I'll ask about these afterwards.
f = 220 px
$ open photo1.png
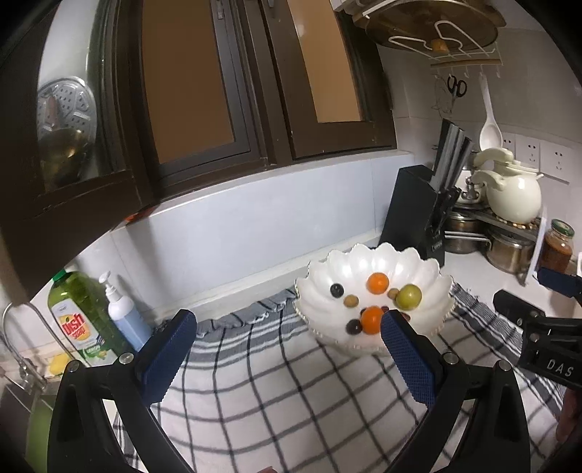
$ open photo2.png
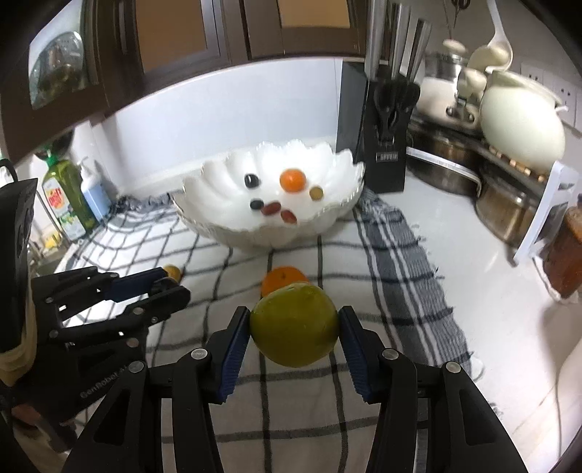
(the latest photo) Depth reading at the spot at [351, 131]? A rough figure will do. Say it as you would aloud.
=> Thirty-three centimetres.
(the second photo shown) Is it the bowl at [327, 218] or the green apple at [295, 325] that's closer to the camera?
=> The green apple.
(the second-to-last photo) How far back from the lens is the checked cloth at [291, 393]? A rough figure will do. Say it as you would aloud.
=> Twenty-seven centimetres.
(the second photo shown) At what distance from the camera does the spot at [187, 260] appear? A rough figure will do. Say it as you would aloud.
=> Twenty-nine centimetres.
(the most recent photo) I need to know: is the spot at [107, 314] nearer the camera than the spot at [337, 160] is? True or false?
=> True.
